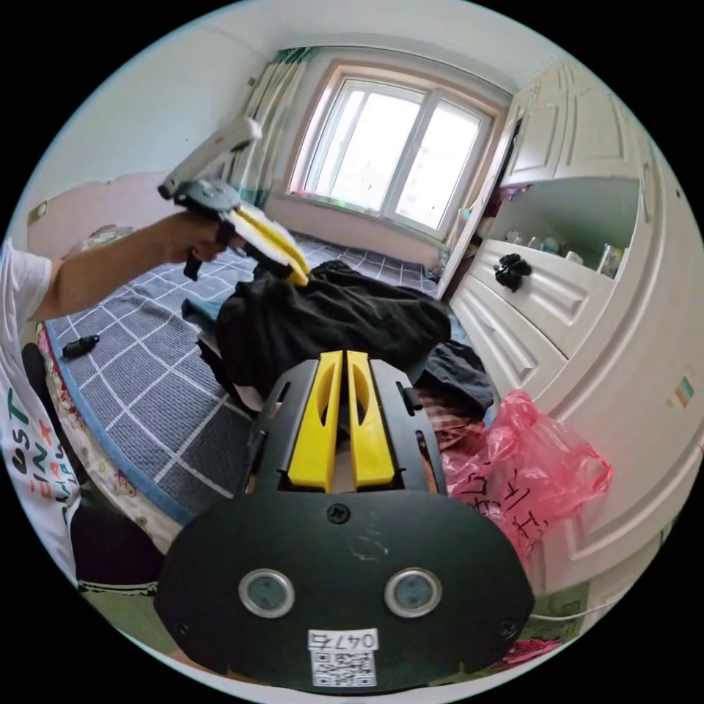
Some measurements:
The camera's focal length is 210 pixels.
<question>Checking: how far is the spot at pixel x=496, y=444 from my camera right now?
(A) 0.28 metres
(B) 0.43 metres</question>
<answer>A</answer>
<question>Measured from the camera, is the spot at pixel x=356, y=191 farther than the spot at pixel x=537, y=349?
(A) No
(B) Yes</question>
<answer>B</answer>
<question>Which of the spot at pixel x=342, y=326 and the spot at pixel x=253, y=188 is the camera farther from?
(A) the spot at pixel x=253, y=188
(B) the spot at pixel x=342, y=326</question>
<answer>A</answer>
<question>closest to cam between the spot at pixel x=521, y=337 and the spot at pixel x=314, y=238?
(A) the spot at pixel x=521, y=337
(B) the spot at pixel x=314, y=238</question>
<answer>A</answer>
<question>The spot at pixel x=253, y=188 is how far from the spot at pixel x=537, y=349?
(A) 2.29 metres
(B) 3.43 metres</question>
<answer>A</answer>
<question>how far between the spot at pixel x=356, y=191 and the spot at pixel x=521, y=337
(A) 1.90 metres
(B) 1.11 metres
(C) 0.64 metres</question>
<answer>A</answer>
